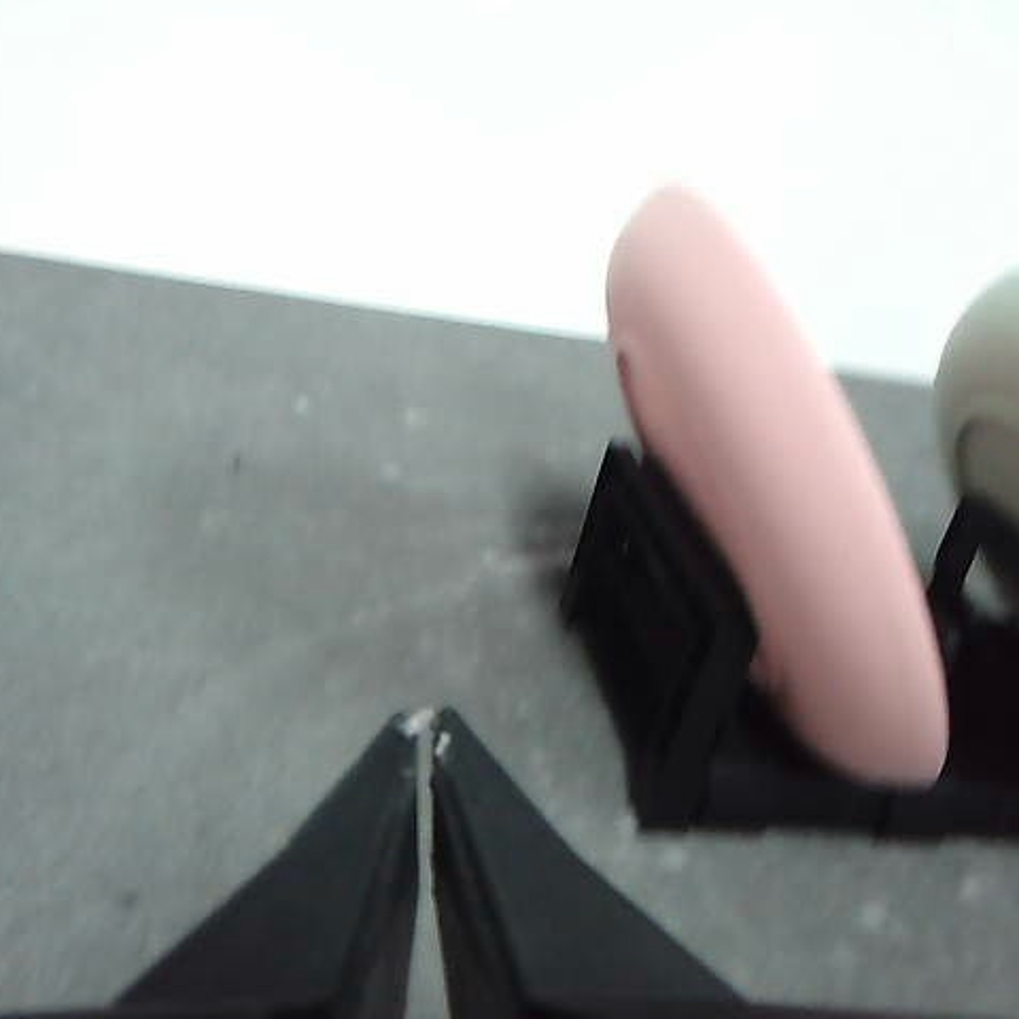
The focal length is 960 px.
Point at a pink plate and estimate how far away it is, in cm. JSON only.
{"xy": [733, 398], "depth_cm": 24.6}
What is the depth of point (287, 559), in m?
0.406
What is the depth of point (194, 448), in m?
0.479
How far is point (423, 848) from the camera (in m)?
0.256
